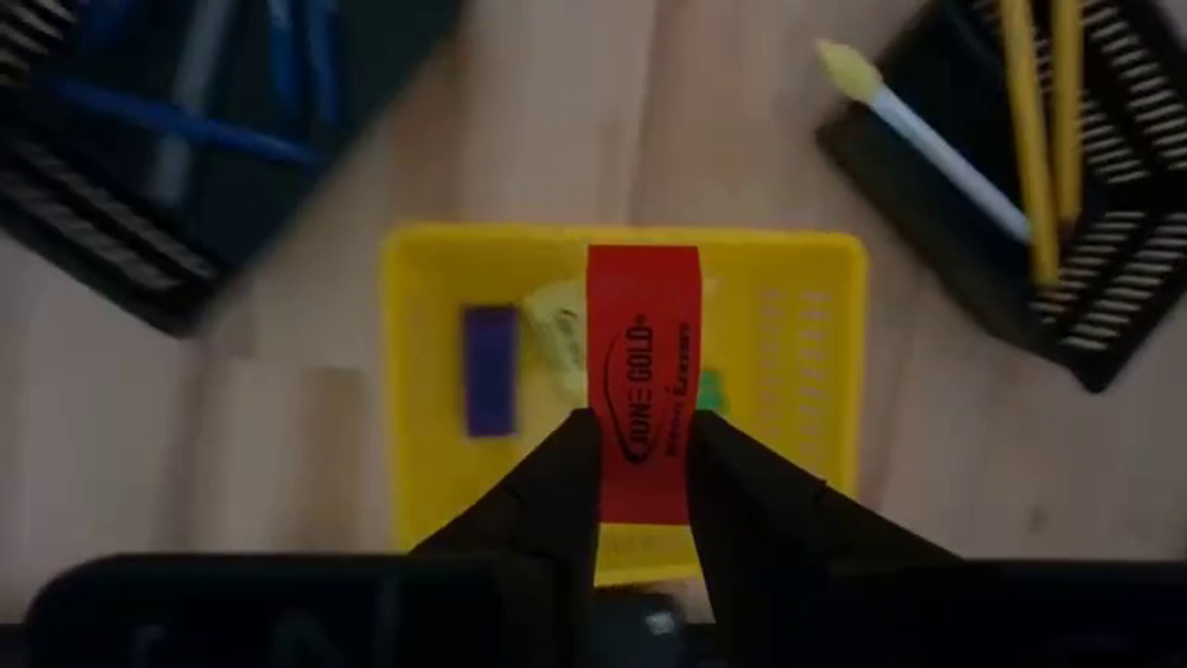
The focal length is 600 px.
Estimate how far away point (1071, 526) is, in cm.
31.2
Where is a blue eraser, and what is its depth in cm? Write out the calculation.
Pixel: (492, 368)
Edge pixels: (489, 307), (489, 435)
Size in pixels = 435 - 307 = 128 px
True size ≈ 4.9 cm
Depth = focal length * true size / size in pixels = 600 * 4.9 / 128 = 23.0 cm
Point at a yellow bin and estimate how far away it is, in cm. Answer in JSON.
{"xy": [802, 334], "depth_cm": 22.8}
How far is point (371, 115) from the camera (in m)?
0.216
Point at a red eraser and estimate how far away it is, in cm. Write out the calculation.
Pixel: (644, 334)
Edge pixels: (644, 245), (644, 524)
Size in pixels = 524 - 245 = 279 px
True size ≈ 4.8 cm
Depth = focal length * true size / size in pixels = 600 * 4.8 / 279 = 10.3 cm
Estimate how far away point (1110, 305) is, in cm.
24.9
